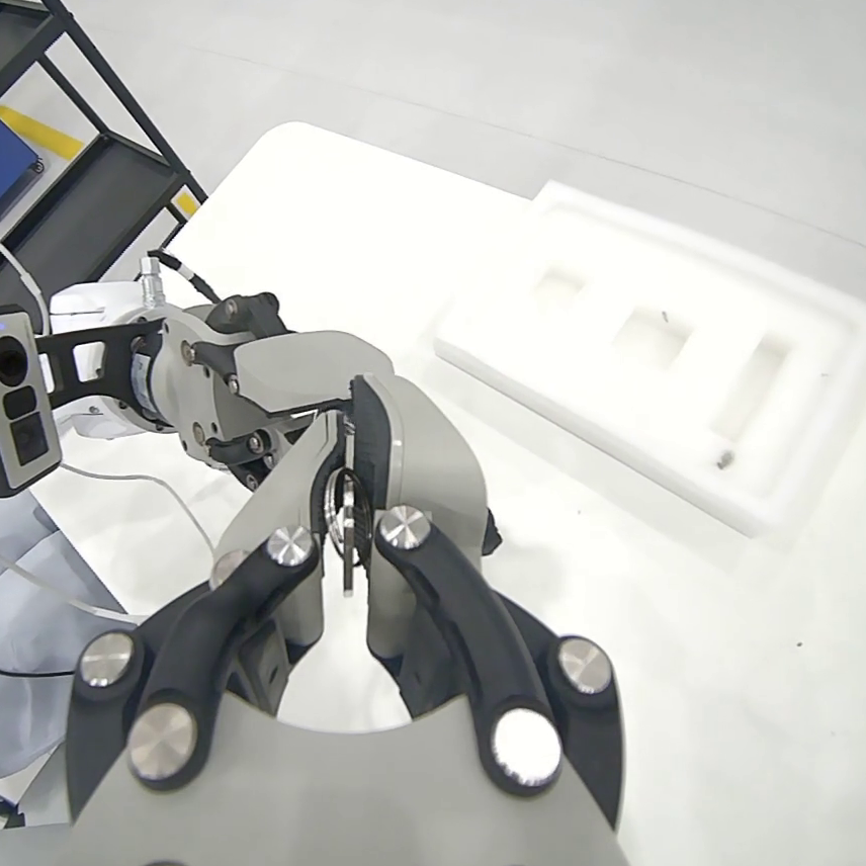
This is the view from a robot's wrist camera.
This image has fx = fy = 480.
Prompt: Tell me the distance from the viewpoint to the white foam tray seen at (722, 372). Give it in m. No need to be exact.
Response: The white foam tray seen at (722, 372) appears at a camera distance of 0.38 m.

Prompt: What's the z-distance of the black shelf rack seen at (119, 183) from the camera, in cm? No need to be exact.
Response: From where the picture was taken, the black shelf rack seen at (119, 183) is about 109 cm away.

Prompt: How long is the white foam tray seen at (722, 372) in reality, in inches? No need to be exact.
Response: Lengthwise, the white foam tray seen at (722, 372) comes in at around 13 in.

